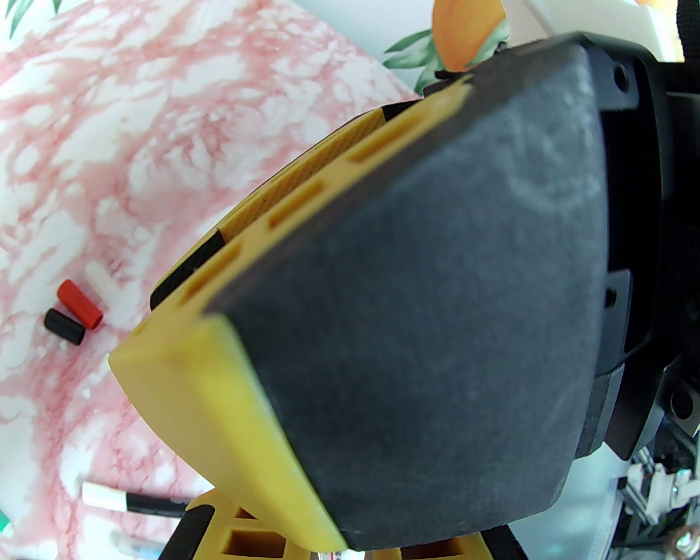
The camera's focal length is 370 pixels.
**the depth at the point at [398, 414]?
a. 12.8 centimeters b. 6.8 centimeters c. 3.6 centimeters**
c

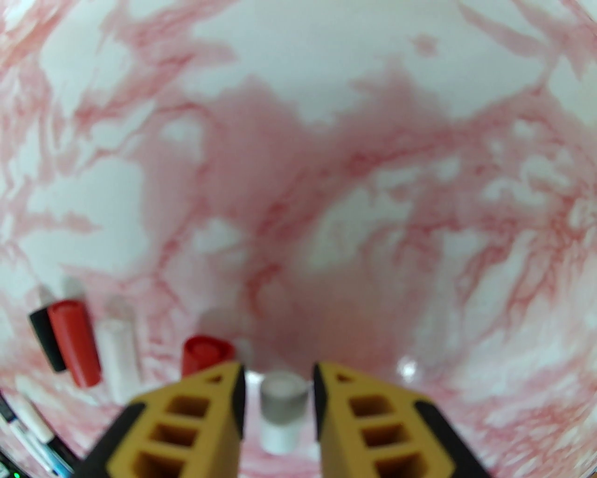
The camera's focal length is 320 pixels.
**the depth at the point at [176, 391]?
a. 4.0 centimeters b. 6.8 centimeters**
b

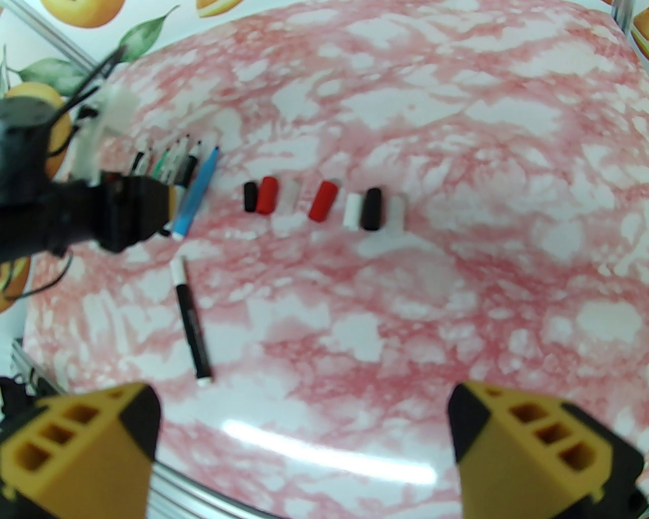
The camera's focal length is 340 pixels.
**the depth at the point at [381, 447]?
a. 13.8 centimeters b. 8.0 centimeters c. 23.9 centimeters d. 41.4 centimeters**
c

